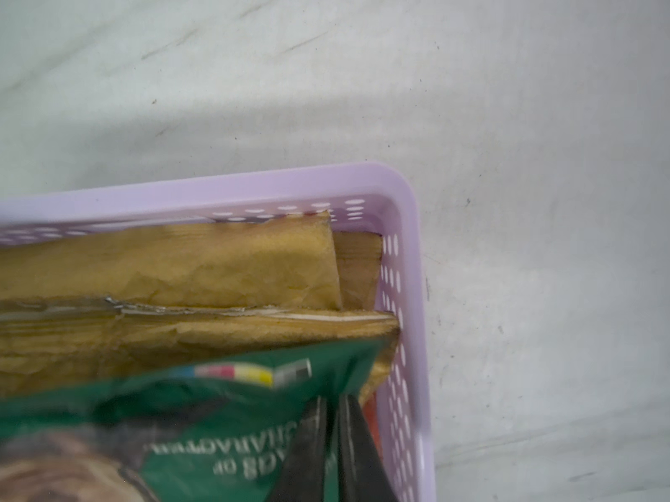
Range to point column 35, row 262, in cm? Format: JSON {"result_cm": 12.6}
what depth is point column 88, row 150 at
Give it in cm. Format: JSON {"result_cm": 20.1}
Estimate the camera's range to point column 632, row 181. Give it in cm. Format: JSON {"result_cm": 17.5}
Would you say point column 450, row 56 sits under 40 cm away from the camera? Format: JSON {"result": true}
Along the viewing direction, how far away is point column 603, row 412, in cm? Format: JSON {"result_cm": 17.8}
